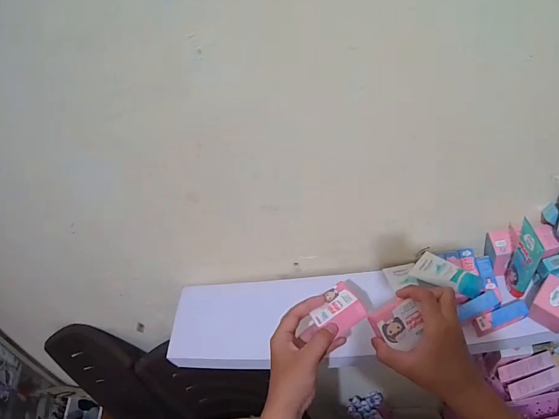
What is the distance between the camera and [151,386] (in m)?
0.92

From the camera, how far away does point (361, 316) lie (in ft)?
1.47

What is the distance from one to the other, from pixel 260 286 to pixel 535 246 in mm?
467

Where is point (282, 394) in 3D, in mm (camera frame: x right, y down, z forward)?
(-5, 214, 405)

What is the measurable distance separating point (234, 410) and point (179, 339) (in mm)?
429

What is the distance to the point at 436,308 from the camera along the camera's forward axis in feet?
1.29

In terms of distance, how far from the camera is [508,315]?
1.467ft

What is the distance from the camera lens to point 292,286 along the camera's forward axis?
67.7cm

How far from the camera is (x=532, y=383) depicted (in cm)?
50.7

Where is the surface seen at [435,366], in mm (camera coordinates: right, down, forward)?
(169, 178, 369)

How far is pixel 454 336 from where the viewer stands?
0.38 meters

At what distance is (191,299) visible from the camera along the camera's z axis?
2.182 ft

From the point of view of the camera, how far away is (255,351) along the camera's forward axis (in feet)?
2.13

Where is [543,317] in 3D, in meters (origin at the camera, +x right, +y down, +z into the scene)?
(0.365, 0.154, 0.418)
